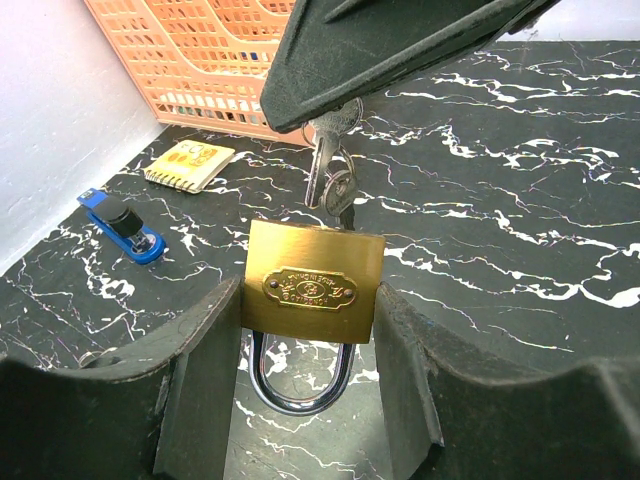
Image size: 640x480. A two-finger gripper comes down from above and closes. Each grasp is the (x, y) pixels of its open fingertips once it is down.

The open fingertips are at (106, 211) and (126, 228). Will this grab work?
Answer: No

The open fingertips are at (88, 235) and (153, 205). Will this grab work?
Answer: Yes

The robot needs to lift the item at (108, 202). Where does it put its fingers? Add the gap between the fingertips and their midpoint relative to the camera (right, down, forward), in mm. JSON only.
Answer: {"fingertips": [[114, 244], [148, 216]], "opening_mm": 45, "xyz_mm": [-192, -13, 413]}

